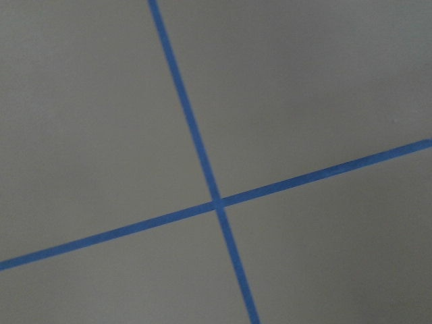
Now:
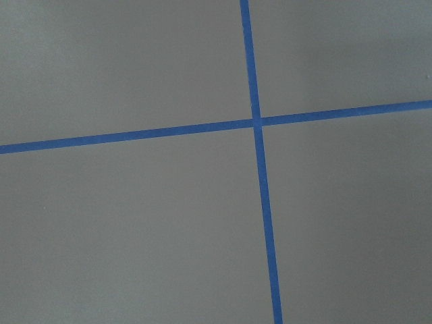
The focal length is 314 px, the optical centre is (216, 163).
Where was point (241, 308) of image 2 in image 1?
out of view
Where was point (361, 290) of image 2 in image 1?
out of view
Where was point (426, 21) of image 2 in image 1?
[421, 38]
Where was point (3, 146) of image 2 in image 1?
out of view
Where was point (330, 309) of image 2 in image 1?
out of view
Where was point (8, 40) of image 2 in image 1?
out of view
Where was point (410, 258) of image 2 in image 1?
out of view
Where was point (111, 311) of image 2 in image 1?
out of view
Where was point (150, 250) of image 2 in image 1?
out of view
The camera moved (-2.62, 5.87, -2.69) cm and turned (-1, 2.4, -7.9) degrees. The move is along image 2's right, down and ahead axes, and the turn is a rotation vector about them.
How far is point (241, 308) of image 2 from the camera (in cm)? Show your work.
Same point in image 1: out of view, so can't triangulate
Depth by eye ≈ 36.2 cm
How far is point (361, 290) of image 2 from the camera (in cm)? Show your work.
Same point in image 1: out of view, so can't triangulate
Depth by eye ≈ 36.2 cm
